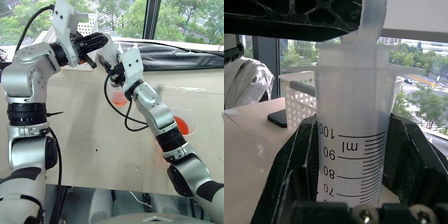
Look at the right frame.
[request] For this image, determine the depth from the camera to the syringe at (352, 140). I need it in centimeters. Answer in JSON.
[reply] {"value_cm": 7.7}
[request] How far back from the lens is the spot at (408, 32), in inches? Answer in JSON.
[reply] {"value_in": 17.9}
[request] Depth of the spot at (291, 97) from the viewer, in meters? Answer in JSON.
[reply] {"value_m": 0.321}
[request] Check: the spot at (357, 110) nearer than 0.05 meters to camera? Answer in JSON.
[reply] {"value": false}
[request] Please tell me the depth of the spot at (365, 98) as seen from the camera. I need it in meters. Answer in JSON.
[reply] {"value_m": 0.074}
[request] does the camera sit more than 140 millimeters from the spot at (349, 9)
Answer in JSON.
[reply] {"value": false}
